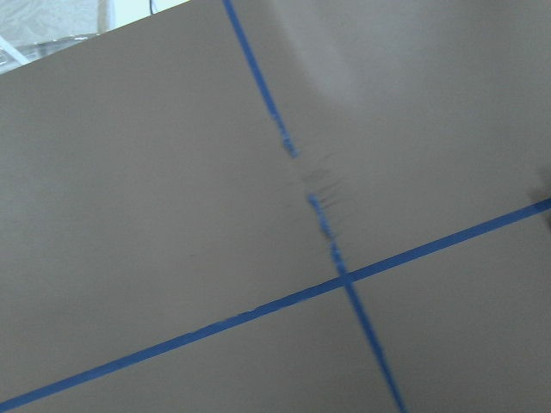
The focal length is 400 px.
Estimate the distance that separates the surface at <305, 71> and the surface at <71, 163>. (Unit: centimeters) around 31.1 cm
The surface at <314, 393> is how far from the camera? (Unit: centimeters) around 39.5 cm
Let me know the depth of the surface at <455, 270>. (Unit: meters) around 0.400 m
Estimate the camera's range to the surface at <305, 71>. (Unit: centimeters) around 48.4 cm
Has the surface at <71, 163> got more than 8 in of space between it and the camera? yes
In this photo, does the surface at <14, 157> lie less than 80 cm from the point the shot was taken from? yes
